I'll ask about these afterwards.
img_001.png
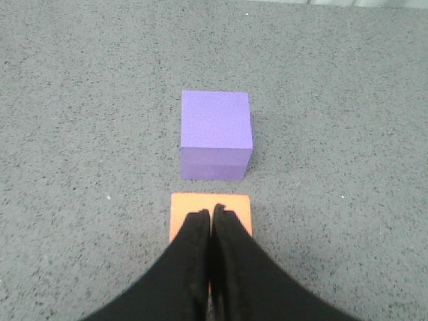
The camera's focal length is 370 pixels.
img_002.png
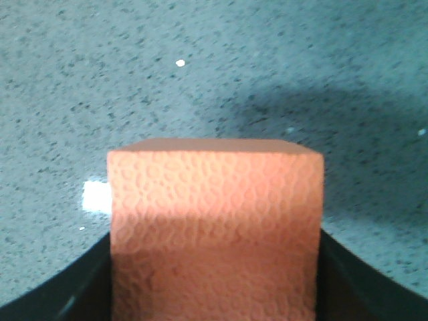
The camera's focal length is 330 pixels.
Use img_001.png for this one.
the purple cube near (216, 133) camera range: 30.9 centimeters.
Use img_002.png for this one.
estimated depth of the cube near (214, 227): 9.1 centimeters.
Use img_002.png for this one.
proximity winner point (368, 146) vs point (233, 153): Point (233, 153).
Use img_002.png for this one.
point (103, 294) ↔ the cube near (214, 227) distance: 3.3 centimeters.
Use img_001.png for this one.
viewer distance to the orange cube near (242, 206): 27.7 centimeters.
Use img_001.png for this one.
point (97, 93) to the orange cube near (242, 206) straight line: 21.9 centimeters.
